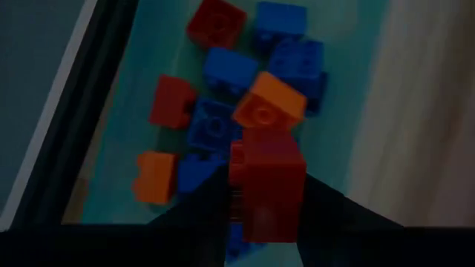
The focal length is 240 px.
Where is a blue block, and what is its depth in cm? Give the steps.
Position in the image: (230, 70)
Edge pixels: (223, 90), (235, 52)
Size in the image = √((235 − 223)² + (90 − 52)²) = 40 px
Real size ≈ 2.6 cm
Distance = focal length × real size ÷ size in the image = 240 × 2.6 ÷ 40 = 15.6 cm
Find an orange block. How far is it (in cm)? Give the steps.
Position in the image: (272, 104)
Edge pixels: (246, 93), (295, 125)
Size in the image = √((295 − 246)² + (125 − 93)²) = 59 px
Real size ≈ 3.4 cm
Distance = focal length × real size ÷ size in the image = 240 × 3.4 ÷ 59 = 13.8 cm
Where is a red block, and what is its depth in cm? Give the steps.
Position in the image: (215, 27)
Edge pixels: (195, 14), (238, 36)
Size in the image = √((238 − 195)² + (36 − 14)²) = 48 px
Real size ≈ 3.3 cm
Distance = focal length × real size ÷ size in the image = 240 × 3.3 ÷ 48 = 16.5 cm
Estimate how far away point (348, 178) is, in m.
0.191
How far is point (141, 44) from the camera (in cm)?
17.9
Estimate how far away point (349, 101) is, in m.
0.192
